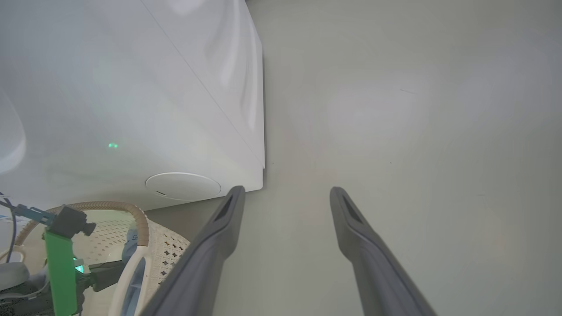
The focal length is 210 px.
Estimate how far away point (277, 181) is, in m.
0.396
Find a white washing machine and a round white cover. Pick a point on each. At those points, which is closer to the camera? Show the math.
White washing machine: at (132, 109), depth ≈ 19.3 cm
Round white cover: at (183, 186), depth ≈ 32.7 cm
Compare the depths: 19.3 < 32.7
Closer: white washing machine
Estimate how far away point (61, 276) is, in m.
0.222
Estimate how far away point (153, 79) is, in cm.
16.9
